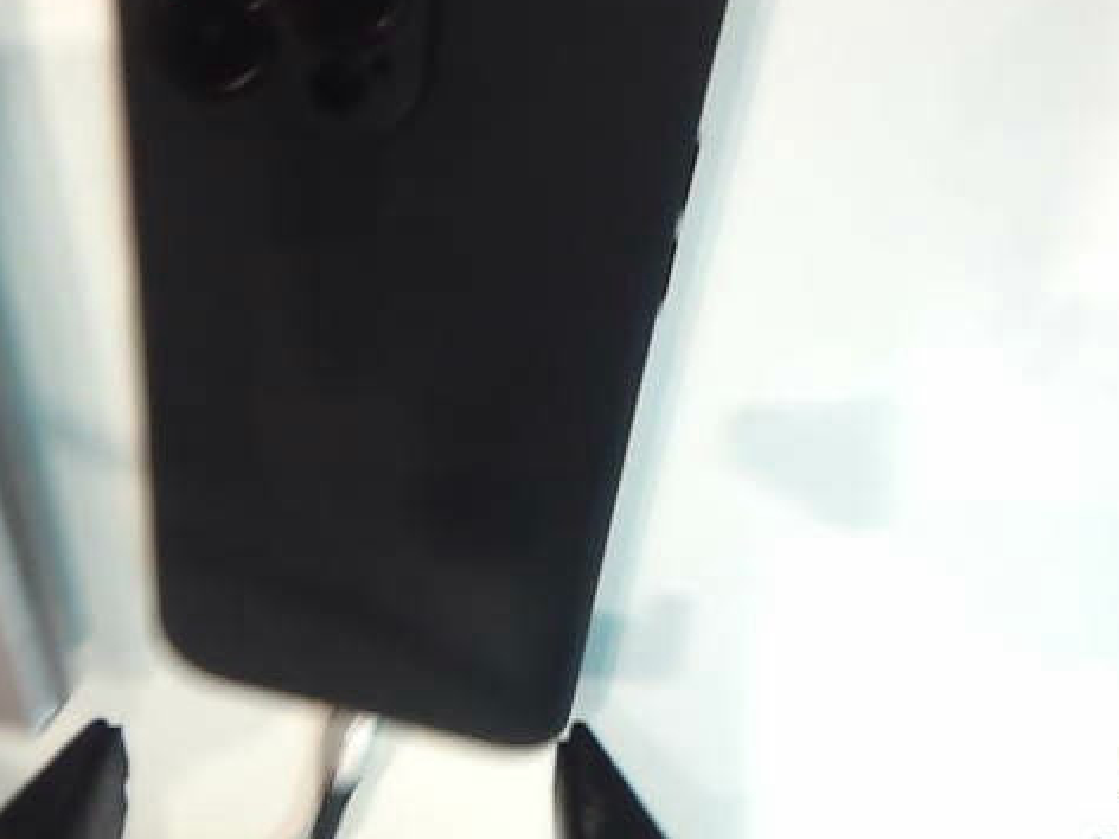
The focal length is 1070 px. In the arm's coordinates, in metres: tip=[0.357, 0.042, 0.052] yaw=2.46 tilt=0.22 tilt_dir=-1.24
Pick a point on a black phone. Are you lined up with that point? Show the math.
Black phone: pixel (408, 257)
Where the gripper would land: (489, 394)
Error right in the image ≈ -0.012 m
Error up in the image ≈ 0.021 m
Image right, in the arm's axes = (cos(yaw), sin(yaw)) = (cos(2.46), sin(2.46)) = (-0.777, 0.630)
Image up, in the arm's axes = (-sin(yaw), cos(yaw)) = (-0.630, -0.777)
Move = error right × image right + error up × image up = -0.012 × (-0.777, 0.630) + 0.021 × (-0.630, -0.777) = (-0.004, -0.024) m
New position = tip + move = (0.357, 0.042) + (-0.004, -0.024) = (0.353, 0.018) m
Distance to move = √((-0.004)² + (-0.024)²) = 0.024 m
Lined up (within 0.02 m)? 0.024 ≥ 0.02, so no
